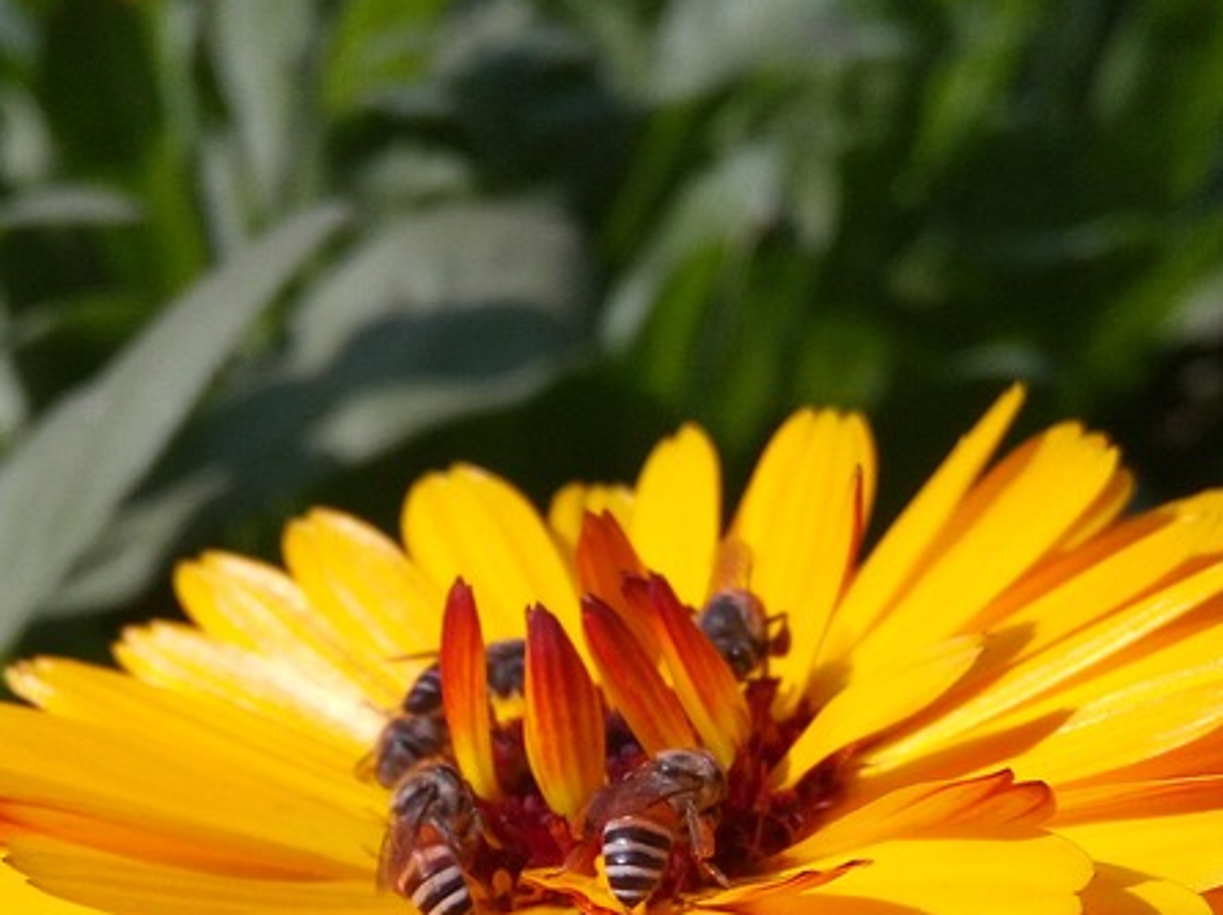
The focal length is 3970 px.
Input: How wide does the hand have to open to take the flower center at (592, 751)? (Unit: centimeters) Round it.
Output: about 2 centimeters
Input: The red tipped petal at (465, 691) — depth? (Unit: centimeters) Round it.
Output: about 17 centimeters
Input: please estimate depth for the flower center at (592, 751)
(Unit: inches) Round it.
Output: about 7 inches
